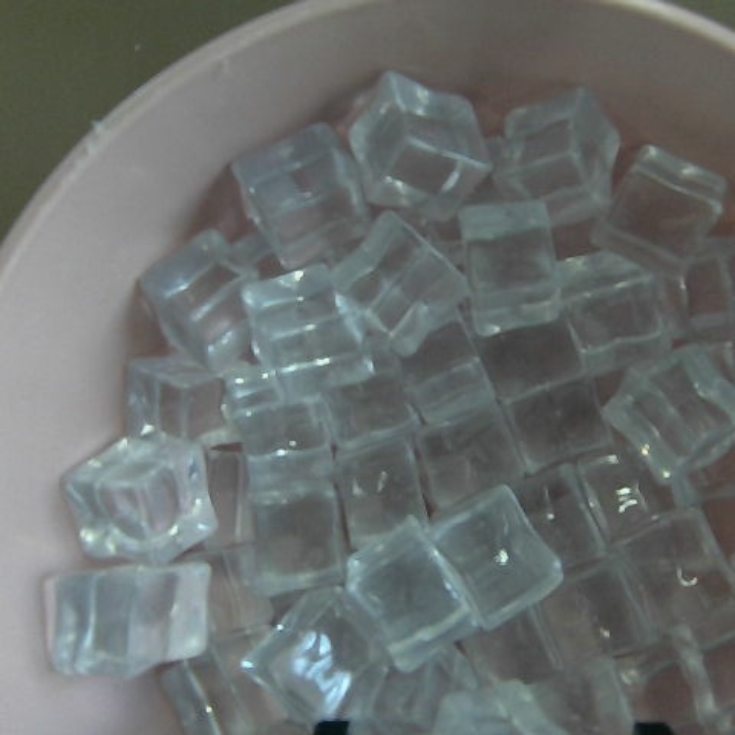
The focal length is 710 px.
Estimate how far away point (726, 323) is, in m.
0.17
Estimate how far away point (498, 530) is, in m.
0.16
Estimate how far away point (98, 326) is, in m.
0.15
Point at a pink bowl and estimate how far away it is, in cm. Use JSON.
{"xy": [49, 333], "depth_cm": 13.8}
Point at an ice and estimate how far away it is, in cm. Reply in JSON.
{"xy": [120, 620], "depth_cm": 14.1}
